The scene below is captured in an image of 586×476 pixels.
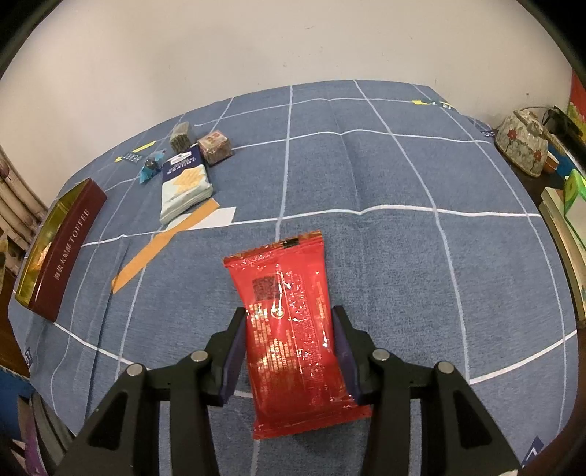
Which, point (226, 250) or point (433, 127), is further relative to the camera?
point (433, 127)

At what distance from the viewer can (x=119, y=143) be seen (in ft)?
1.514

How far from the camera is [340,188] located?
7.06 inches

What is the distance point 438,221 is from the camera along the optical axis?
144 millimetres

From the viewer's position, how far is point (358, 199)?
16.9 cm

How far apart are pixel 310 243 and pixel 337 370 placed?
0.072 m

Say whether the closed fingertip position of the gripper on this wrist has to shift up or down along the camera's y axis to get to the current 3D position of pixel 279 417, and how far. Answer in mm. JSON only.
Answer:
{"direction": "down", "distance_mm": 46}

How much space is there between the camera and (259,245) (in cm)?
16.3

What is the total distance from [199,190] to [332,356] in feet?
0.596

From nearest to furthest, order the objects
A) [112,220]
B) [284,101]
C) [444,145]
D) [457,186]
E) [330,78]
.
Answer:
[457,186]
[444,145]
[112,220]
[284,101]
[330,78]

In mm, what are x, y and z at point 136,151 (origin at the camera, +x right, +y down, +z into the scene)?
(-328, -220, 367)

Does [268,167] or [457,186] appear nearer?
[457,186]

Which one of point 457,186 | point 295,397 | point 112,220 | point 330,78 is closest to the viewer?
point 295,397

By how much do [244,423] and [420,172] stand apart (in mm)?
239

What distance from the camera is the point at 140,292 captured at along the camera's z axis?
16.3cm

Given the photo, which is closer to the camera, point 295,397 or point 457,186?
point 295,397

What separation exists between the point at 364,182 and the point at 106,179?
0.481 meters

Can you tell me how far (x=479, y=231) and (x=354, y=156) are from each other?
5.36 inches

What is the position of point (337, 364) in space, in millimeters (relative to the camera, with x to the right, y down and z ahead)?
(24, 55, 100)

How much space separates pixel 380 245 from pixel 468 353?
0.095m

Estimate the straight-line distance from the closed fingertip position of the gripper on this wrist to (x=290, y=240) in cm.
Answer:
4.4

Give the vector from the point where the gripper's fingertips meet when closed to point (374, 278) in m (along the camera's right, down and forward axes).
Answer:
(0.053, -0.021, 0.003)

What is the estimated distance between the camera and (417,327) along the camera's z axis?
11.0 cm

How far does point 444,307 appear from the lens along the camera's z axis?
0.112 m

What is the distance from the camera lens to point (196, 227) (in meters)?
0.188

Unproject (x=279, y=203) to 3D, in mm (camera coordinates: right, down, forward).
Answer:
(-7, -41, 182)

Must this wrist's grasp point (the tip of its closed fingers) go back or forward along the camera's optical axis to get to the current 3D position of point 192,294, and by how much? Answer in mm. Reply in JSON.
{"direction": "forward", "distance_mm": 23}
